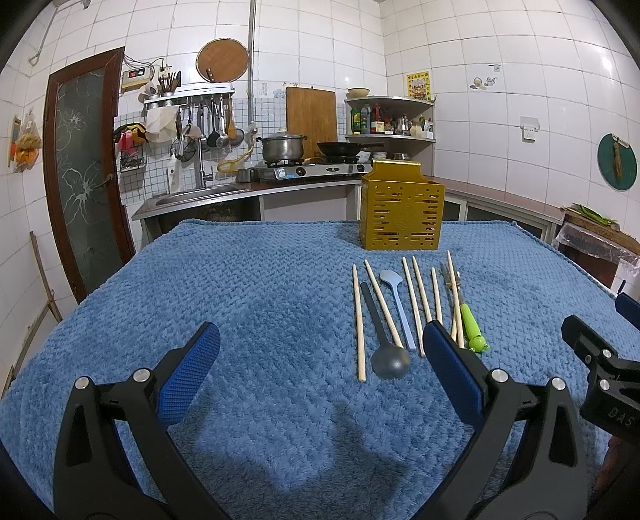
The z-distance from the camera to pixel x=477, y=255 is 0.43 meters.
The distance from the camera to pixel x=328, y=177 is 1.37 meters.
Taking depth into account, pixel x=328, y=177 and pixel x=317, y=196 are 0.13 meters apart.
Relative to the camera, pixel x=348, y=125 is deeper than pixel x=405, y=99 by 0.33 meters.
